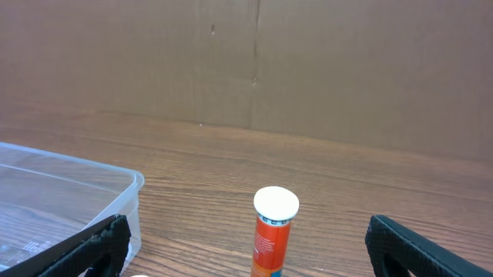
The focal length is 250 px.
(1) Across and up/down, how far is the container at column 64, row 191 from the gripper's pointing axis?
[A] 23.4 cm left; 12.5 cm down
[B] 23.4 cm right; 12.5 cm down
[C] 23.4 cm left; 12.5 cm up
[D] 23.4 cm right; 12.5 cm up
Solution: A
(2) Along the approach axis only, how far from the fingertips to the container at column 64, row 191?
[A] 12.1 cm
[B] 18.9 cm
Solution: B
